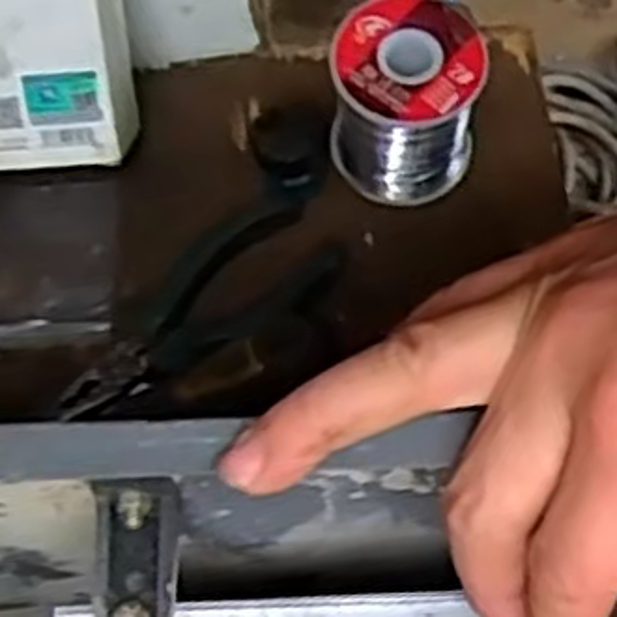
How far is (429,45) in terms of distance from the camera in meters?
0.47

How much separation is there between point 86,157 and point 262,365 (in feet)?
0.37

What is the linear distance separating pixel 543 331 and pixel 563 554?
4.6 centimetres

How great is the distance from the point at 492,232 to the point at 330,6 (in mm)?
808

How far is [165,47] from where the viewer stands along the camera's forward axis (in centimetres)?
55.0

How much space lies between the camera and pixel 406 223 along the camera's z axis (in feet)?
1.67

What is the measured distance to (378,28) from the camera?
0.47 m

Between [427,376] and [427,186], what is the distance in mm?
261

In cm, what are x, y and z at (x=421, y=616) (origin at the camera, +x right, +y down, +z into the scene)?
(2.9, 7.8, 29.5)

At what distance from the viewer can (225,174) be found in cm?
51.8

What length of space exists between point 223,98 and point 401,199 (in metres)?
0.09

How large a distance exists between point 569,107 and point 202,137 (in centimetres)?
78.3

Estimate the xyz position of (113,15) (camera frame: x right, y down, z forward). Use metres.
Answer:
(-0.075, -0.113, 0.475)

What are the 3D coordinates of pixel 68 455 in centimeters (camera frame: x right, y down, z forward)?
(-5.4, 3.3, 26.9)

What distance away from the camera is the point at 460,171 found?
51.4cm

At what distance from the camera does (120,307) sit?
49.1 centimetres

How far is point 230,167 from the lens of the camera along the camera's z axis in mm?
518

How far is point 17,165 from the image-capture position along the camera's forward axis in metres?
0.48
